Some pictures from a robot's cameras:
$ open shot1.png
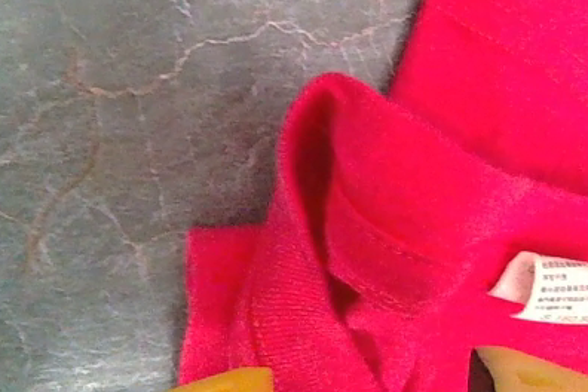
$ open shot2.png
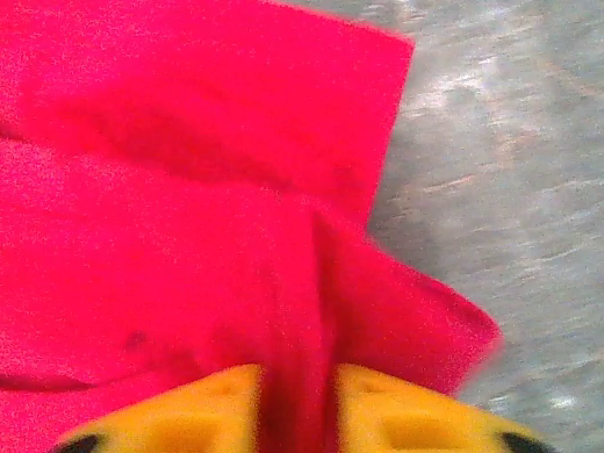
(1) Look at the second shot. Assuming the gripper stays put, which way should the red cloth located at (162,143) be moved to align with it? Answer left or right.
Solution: Right.
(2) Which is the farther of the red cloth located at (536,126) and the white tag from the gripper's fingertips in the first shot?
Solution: The red cloth.
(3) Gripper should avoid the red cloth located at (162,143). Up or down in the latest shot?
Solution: Down.
